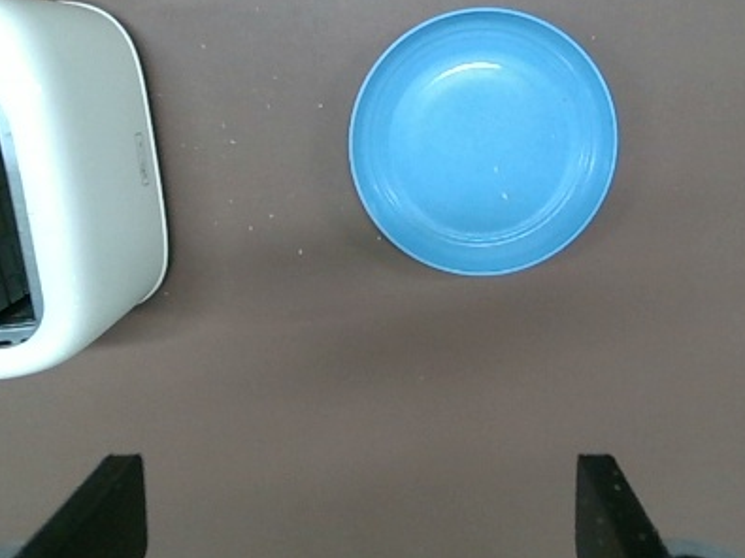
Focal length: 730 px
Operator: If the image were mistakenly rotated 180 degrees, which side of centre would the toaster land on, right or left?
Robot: Right.
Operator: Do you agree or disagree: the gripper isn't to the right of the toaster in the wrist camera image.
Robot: Disagree.
